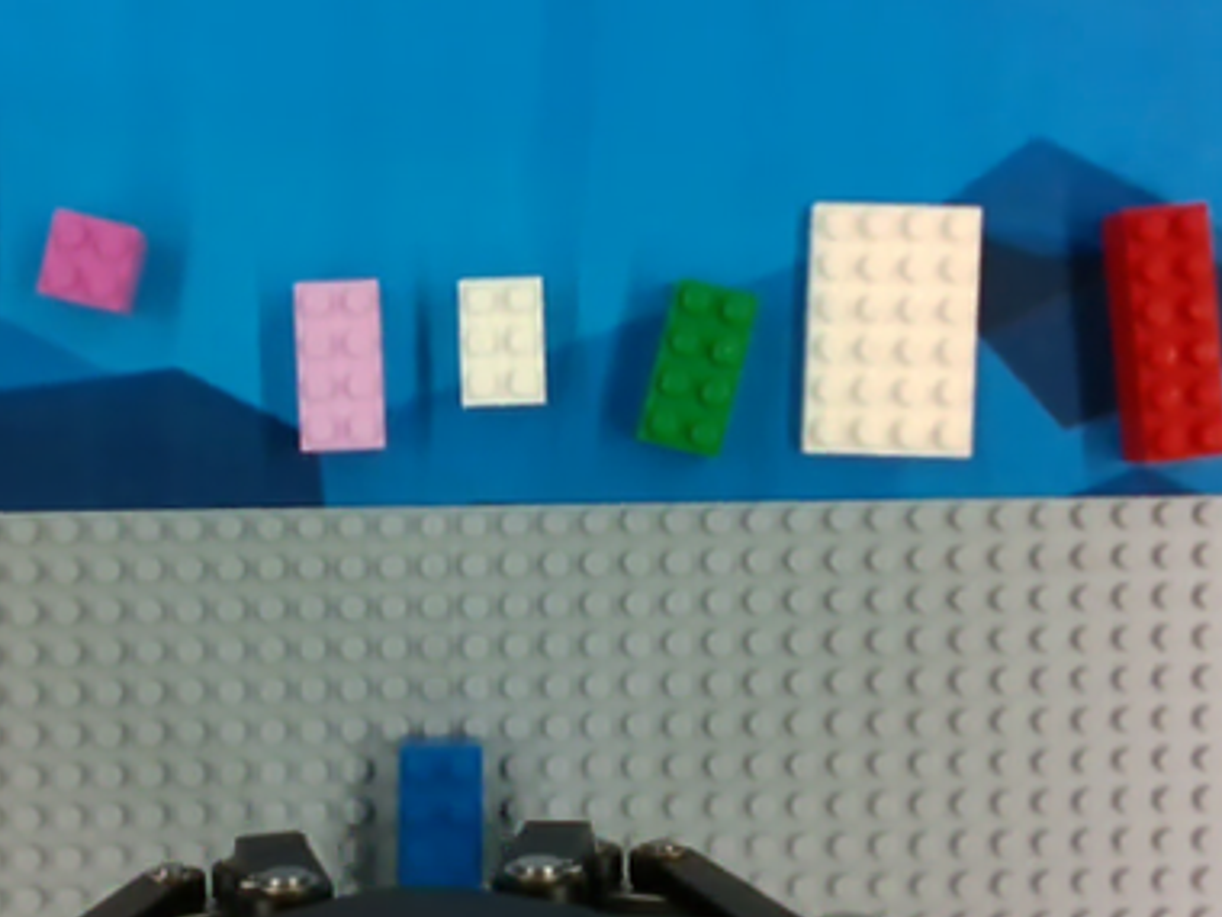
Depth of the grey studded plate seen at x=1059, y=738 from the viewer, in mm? 289 mm
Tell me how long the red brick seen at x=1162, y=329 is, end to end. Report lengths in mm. 48 mm
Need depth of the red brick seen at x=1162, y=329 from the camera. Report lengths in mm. 279 mm
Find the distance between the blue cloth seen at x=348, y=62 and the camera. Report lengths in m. 0.29 m
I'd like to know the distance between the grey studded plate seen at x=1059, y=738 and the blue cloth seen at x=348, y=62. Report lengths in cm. 19 cm
